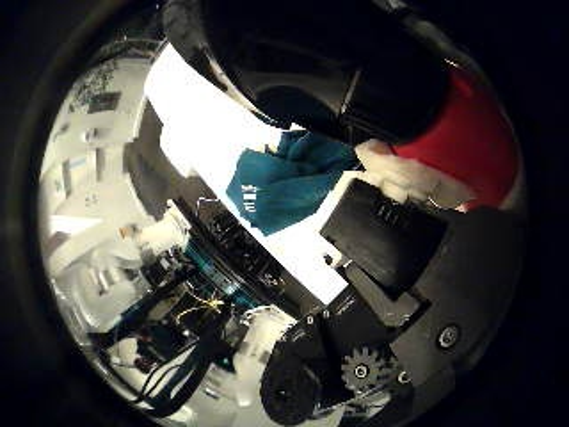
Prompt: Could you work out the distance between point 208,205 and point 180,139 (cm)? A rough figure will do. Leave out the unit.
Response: 102

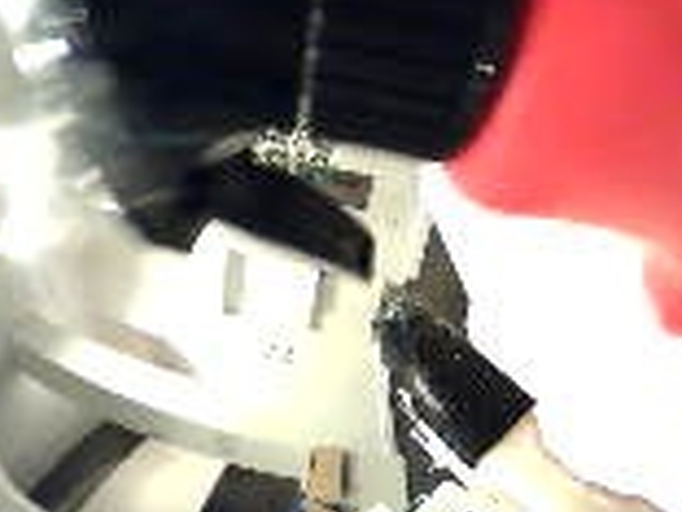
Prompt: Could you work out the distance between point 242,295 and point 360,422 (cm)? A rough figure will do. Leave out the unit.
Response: 190

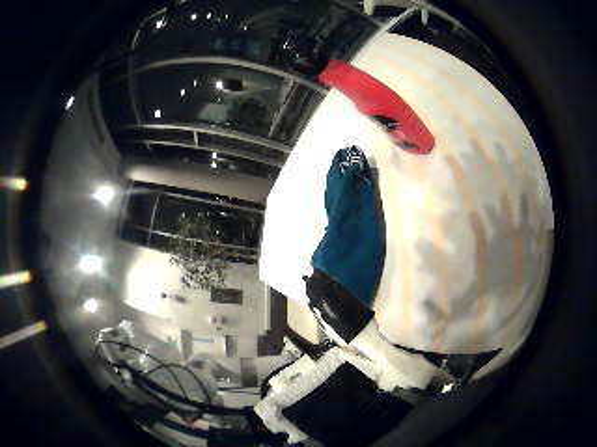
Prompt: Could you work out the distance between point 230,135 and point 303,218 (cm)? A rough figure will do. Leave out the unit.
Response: 244

